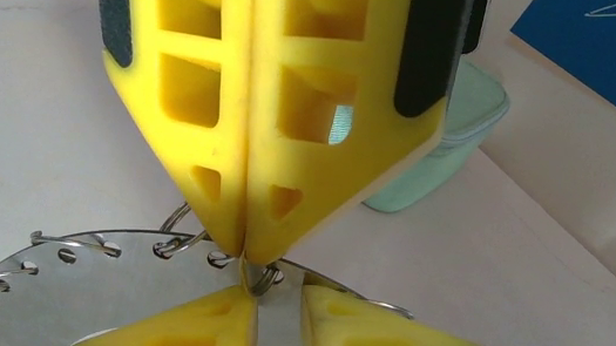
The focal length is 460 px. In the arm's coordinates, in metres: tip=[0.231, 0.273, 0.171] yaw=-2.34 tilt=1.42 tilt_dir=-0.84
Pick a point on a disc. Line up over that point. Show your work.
Disc: pixel (54, 294)
Where the gripper would land: (275, 314)
Gap right in the image ≈ -0.044 m
Gap up in the image ≈ 0.005 m
Image right, in the arm's axes = (cos(yaw), sin(yaw)) = (cos(-2.34), sin(-2.34)) = (-0.696, -0.718)
Image up, in the arm's axes = (-sin(yaw), cos(yaw)) = (0.718, -0.696)
Move = gap right × image right + gap up × image up = -0.044 × (-0.696, -0.718) + 0.005 × (0.718, -0.696) = (0.034, 0.028) m
Target = tip + move = (0.231, 0.273) + (0.034, 0.028) = (0.265, 0.301) m
Length of the move = √(0.034² + 0.028²) = 0.044 m
Lined up already (within 0.02 m)? 0.044 ≥ 0.02, so no
